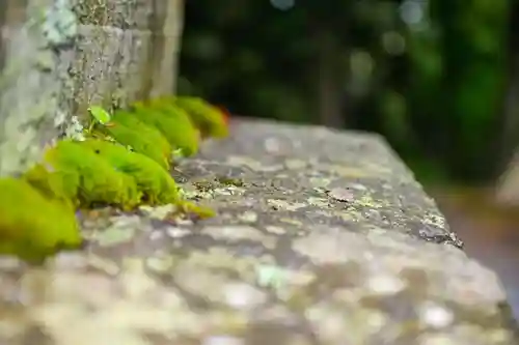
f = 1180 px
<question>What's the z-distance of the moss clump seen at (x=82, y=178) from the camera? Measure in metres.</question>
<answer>0.494 m</answer>
